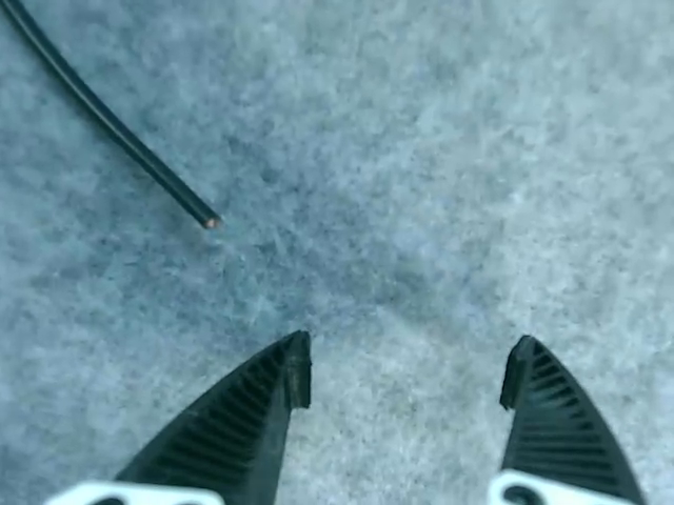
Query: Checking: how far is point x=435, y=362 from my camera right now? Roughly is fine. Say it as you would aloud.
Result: thirteen centimetres
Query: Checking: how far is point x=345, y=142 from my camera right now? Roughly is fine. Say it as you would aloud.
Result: twelve centimetres
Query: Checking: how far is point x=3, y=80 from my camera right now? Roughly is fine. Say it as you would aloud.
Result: eleven centimetres
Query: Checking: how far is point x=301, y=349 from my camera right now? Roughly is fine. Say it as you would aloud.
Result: eleven centimetres
